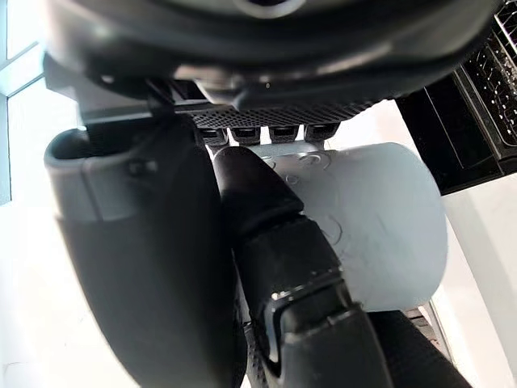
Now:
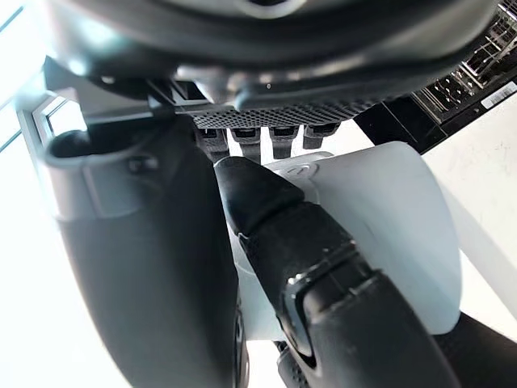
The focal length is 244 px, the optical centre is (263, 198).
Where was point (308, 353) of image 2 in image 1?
on the gripper
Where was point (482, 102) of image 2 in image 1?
out of view
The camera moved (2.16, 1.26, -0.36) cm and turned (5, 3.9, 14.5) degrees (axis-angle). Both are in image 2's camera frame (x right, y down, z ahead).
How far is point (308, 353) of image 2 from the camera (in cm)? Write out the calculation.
Match in image 1: it moves with the camera, so can't triangulate
Depth ≈ 5.3 cm
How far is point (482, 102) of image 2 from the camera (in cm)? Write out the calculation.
Match in image 1: out of view, so can't triangulate
Depth ≈ 44.1 cm
